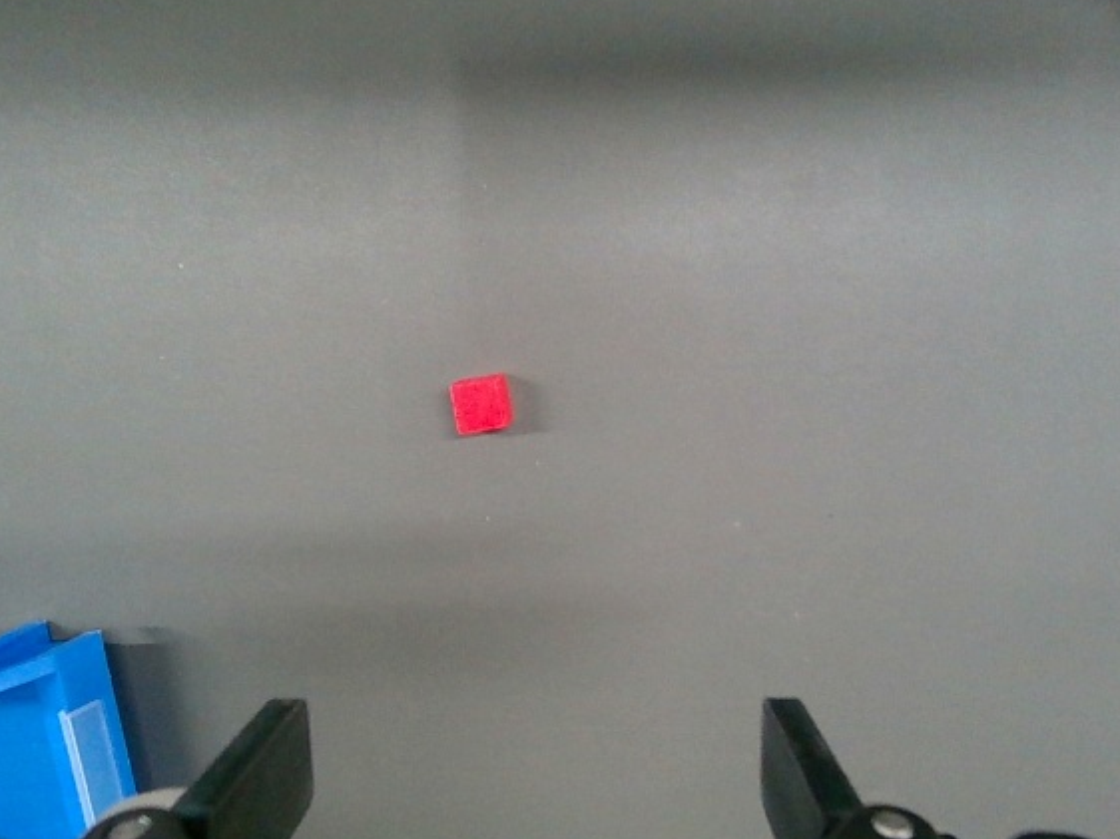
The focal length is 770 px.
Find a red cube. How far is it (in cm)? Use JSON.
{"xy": [479, 401], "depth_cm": 56.2}
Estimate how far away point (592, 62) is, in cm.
53.0
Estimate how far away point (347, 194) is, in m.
0.553
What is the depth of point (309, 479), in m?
0.593
